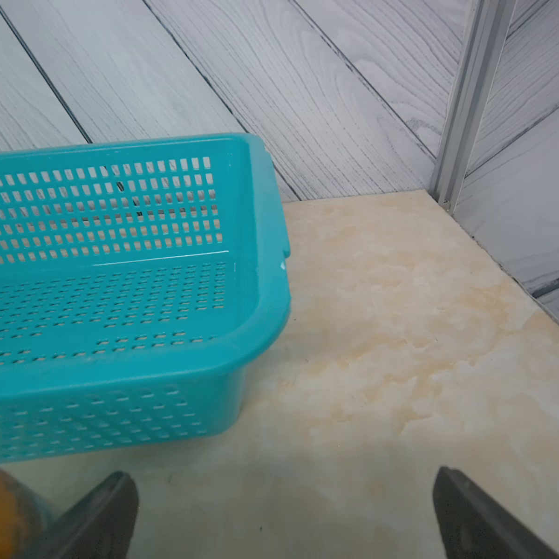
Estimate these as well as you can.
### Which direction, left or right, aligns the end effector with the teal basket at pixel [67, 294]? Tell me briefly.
Easy: left.

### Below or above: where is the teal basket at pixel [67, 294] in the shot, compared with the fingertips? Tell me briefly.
The teal basket at pixel [67, 294] appears above the fingertips in the shot.

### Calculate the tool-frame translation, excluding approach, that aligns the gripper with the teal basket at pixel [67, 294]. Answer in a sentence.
Move the gripper 0.205 meters to the left and 0.039 meters down.

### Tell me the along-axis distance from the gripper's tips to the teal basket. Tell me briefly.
0.196 meters ahead.

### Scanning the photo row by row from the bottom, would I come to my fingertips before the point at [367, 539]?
No.

